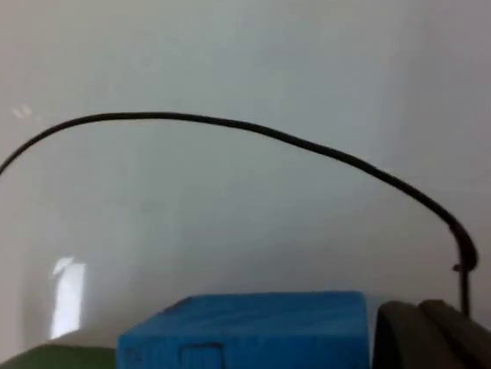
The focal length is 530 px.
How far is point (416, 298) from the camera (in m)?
0.14
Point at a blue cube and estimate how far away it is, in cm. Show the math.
Pixel: (248, 343)
Edges: (118, 341), (368, 341)
Size in pixels = 368 - 118 = 250 px
Physical size: about 4.8 cm
Depth = focal length * physical size / size in pixels = 530 * 4.8 / 250 = 10.2 cm
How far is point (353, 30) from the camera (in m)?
0.15
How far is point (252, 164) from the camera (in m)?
0.15
